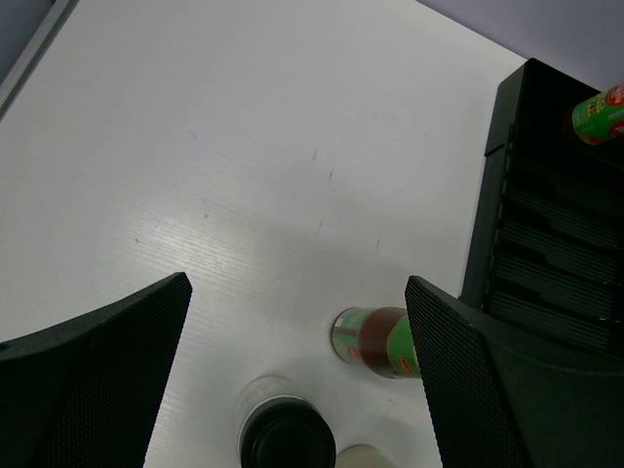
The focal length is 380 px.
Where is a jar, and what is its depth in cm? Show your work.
Pixel: (371, 336)
Endpoints: (375, 308), (375, 371)
Apparent span = 371 − 308 = 63 px
True span ≈ 4.5 cm
Distance = focal length × true span / apparent span = 380 × 4.5 / 63 = 27.1 cm
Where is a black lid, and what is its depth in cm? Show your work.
Pixel: (287, 434)
Endpoints: (243, 432), (331, 432)
Apparent span = 331 − 243 = 88 px
True span ≈ 5.7 cm
Distance = focal length × true span / apparent span = 380 × 5.7 / 88 = 24.6 cm
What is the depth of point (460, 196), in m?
0.424
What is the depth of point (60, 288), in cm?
32.3
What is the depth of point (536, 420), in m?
0.062
